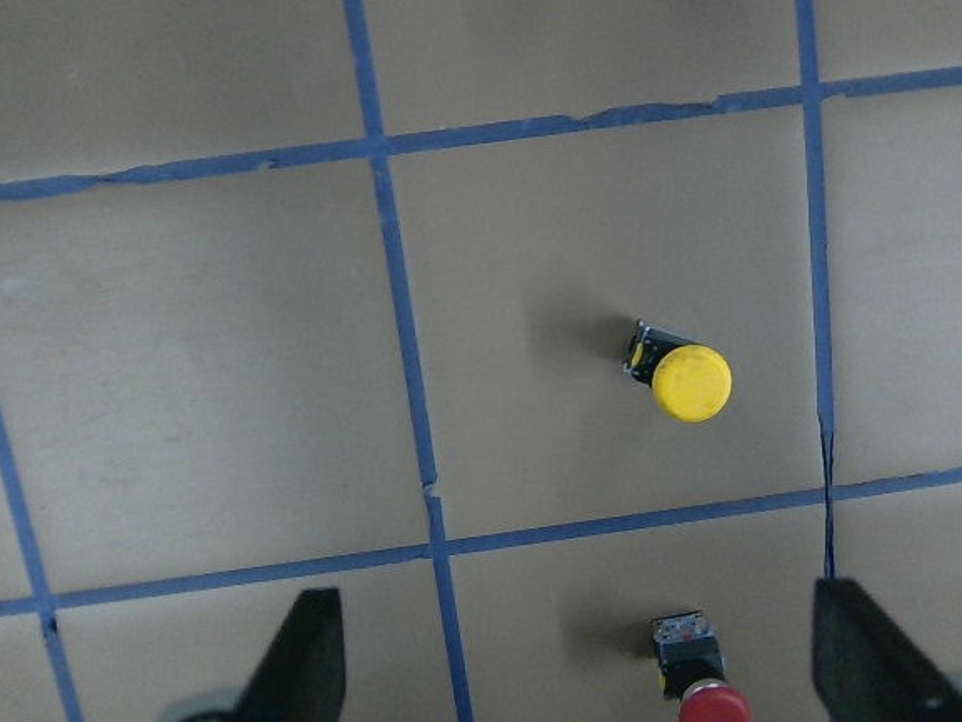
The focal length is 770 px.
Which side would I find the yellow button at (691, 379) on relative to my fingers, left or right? Right.
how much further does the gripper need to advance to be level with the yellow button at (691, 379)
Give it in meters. ~0.210 meters.
